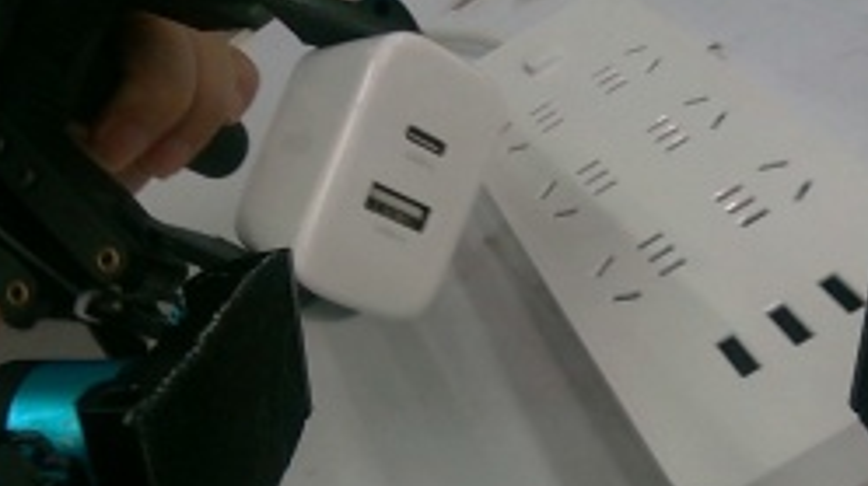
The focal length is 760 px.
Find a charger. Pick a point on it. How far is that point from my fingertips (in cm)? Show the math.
Where the fingertips would meet: pixel (580, 379), depth ≈ 11.2 cm
Charger: pixel (362, 201), depth ≈ 13.5 cm
Ahead = object depth - fingertip depth = 13.5 - 11.2 = 2.3 cm
Right of the fingertips ≈ -3.7 cm
Down from the fingertips ≈ -3.0 cm
Total distance = sqrt(ahead^2 + right^2 + down^2) = sqrt(2.3^2 + (-3.7)^2 + (-3.0)^2) = 5.3 cm
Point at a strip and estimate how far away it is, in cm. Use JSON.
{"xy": [691, 249], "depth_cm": 20.1}
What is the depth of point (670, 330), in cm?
18.8
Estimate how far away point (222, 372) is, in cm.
8.5
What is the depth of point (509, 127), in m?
0.27
